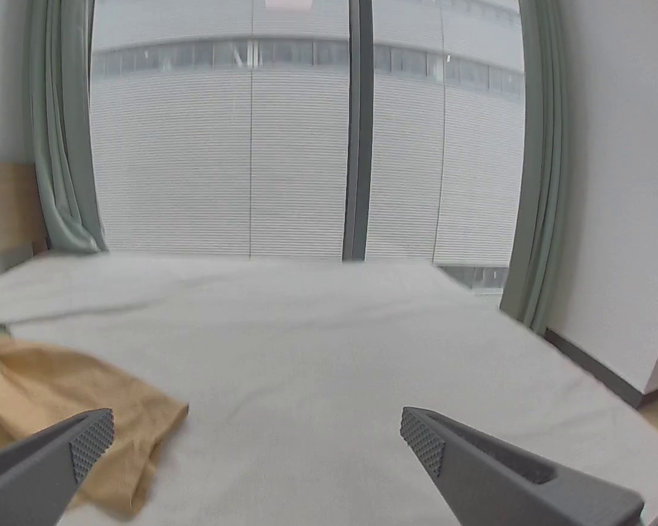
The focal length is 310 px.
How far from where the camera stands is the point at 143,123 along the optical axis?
125.6 cm

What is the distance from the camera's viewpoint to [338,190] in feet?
5.196

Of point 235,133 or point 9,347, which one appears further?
point 235,133

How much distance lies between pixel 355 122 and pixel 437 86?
0.490 m

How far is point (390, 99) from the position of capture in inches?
55.83

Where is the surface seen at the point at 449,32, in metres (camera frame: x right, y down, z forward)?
(0.688, -1.176, 1.393)

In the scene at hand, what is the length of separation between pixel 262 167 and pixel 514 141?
138.0cm

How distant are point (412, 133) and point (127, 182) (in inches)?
56.59

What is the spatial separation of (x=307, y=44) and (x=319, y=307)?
4.240 feet

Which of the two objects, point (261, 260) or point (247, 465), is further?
point (261, 260)

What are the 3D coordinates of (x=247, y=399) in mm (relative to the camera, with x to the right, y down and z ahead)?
(-135, 241, 510)

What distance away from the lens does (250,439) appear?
0.422 meters

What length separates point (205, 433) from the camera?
0.417 metres

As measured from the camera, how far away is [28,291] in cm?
74.2

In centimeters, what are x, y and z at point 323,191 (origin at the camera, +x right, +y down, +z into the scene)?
(-2.2, -35.9, 156.8)

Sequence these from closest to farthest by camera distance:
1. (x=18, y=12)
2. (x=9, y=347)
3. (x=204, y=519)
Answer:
1. (x=204, y=519)
2. (x=9, y=347)
3. (x=18, y=12)

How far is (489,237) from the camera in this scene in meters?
1.691

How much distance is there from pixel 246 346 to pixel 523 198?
1.582 m

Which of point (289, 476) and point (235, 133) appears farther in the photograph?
point (235, 133)

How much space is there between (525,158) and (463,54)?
61.9 centimetres

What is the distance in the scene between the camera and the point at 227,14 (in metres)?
1.227

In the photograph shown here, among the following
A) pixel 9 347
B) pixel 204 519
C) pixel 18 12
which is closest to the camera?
pixel 204 519

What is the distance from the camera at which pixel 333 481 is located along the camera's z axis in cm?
36.8
